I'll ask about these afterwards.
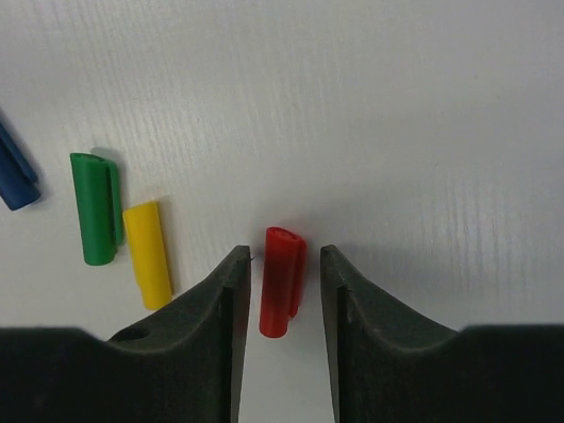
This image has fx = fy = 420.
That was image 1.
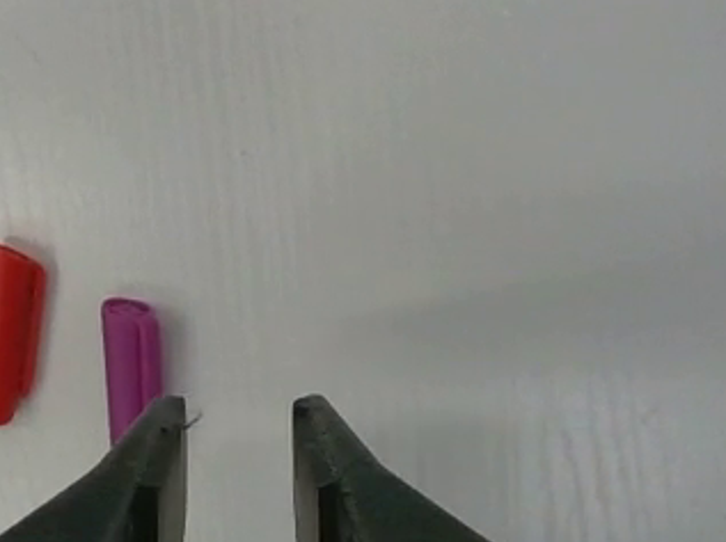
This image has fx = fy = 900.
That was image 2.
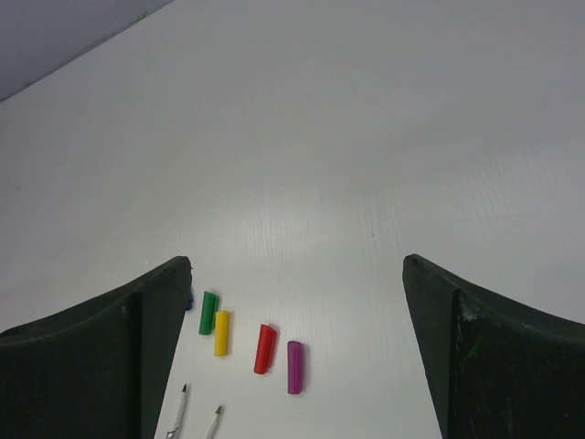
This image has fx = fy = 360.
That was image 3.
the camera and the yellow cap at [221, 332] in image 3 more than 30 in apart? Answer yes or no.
no

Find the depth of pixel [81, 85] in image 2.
approximately 7.6 in

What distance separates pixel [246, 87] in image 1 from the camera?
approximately 5.5 in

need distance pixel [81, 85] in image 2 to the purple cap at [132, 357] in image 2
approximately 2.4 in

